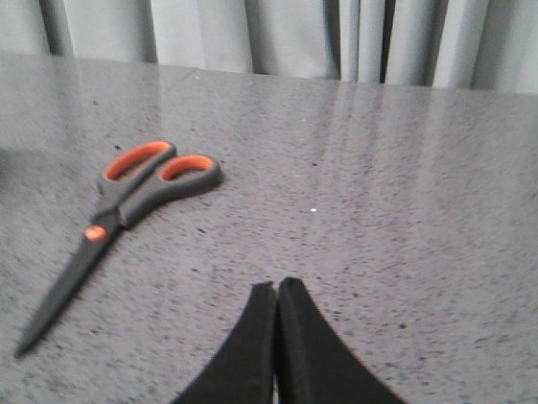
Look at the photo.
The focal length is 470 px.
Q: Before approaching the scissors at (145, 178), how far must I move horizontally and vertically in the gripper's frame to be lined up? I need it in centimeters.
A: Left 8.9cm, then down 3.5cm.
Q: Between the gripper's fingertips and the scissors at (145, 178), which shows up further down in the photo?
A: The gripper's fingertips.
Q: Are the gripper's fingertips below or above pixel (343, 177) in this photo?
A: Below.
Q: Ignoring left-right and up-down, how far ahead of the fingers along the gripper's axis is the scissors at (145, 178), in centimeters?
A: 20.4cm.
